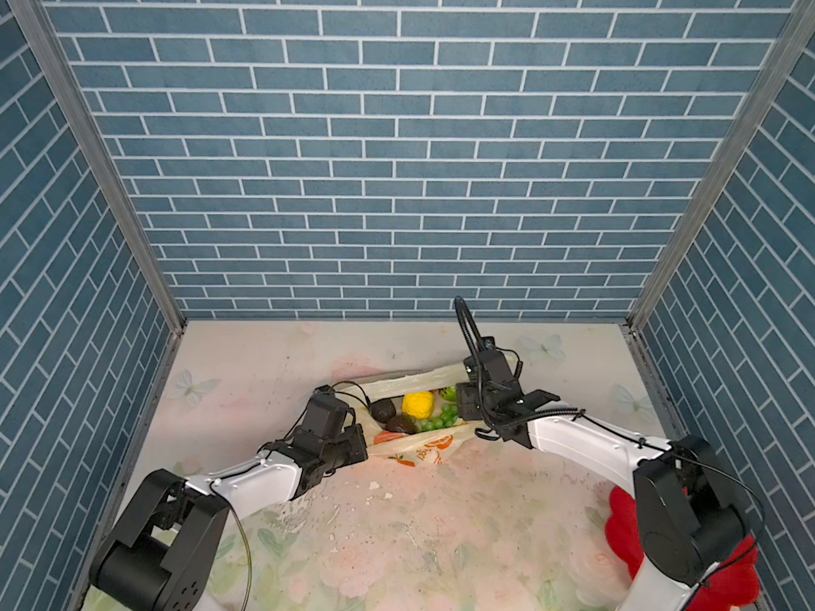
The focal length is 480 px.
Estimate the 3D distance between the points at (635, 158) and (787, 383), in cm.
49.1
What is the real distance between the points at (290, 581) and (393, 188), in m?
0.77
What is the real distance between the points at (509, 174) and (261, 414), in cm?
73.5
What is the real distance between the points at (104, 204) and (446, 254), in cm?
72.4
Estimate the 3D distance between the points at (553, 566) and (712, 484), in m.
0.43
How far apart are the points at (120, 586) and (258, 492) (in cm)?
16.4
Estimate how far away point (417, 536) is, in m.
0.89
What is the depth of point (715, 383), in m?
0.97
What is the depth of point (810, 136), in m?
0.76
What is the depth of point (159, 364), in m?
1.20
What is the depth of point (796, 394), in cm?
78.8
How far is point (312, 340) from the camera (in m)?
1.20
